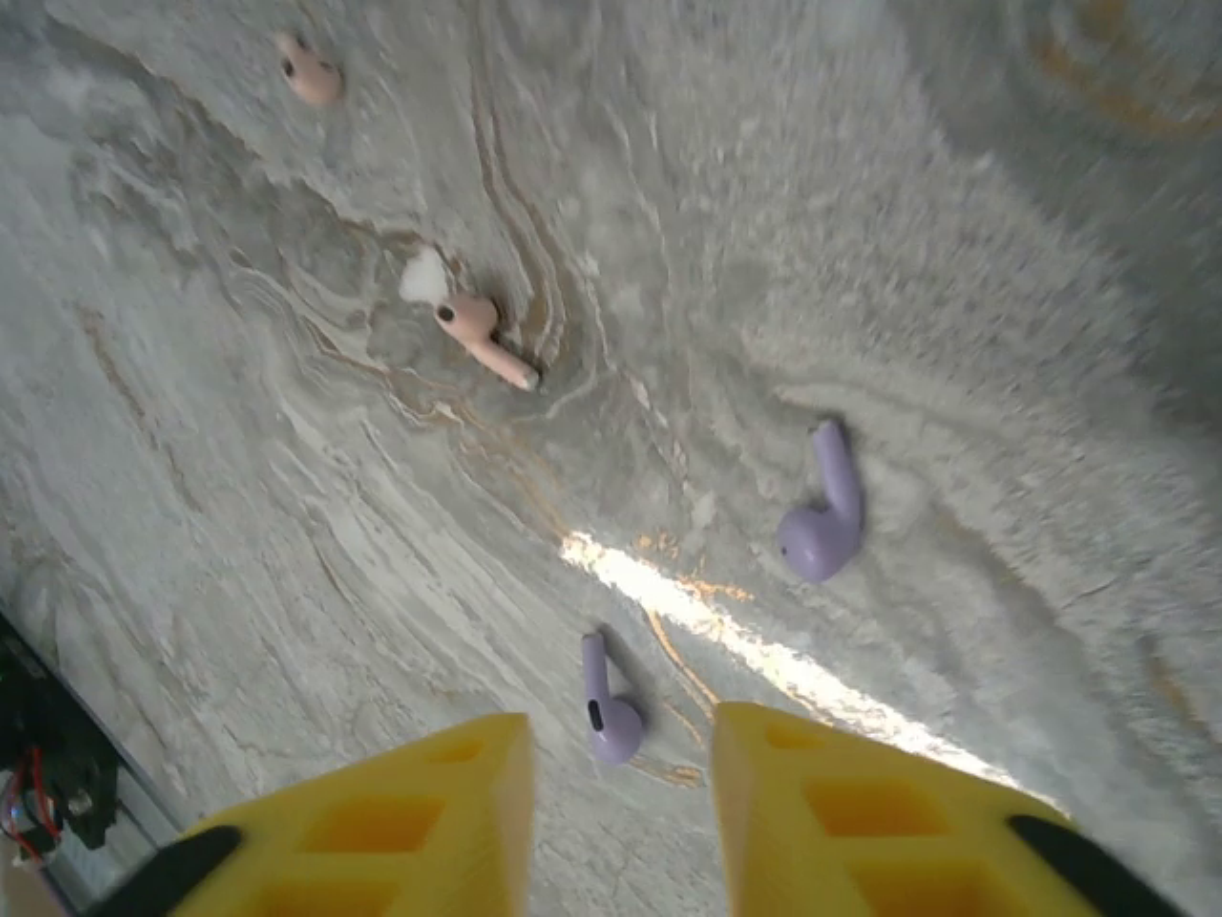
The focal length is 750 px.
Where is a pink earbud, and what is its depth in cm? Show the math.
Position in the image: (464, 316)
Edges: (450, 299), (537, 385)
Size in the image = sqrt((537 - 450)**2 + (385 - 299)**2) = 122 px
Real size ~ 3.1 cm
Depth = focal length * real size / size in the image = 750 * 3.1 / 122 = 19.1 cm
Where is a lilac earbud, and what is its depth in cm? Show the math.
Position in the image: (821, 539)
Edges: (804, 578), (849, 456)
Size in the image = sqrt((849 - 804)**2 + (578 - 456)**2) = 130 px
Real size ~ 2.7 cm
Depth = focal length * real size / size in the image = 750 * 2.7 / 130 = 15.6 cm
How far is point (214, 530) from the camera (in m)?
0.301
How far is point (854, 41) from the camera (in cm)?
14.2
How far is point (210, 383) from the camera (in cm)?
28.6
